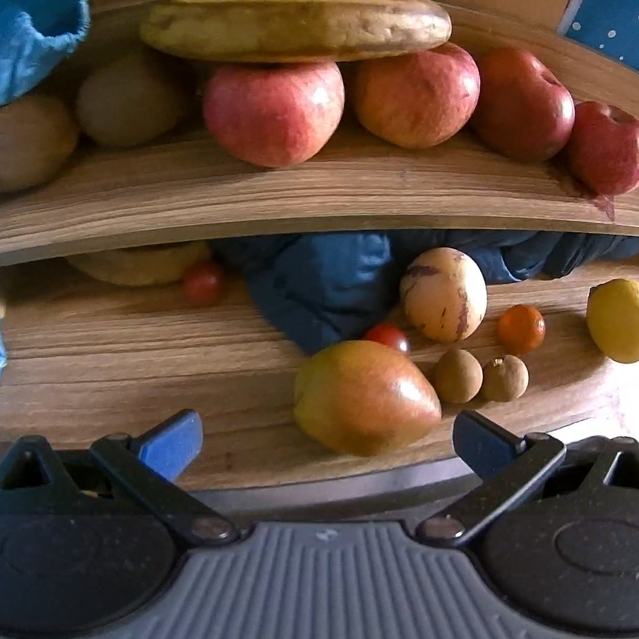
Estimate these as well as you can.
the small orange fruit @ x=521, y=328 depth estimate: 21.4 cm.
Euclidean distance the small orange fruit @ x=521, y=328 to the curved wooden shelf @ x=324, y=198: 13.6 cm.
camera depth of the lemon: 20.4 cm.
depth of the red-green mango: 15.9 cm.
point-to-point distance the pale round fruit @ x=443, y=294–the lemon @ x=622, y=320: 13.4 cm.
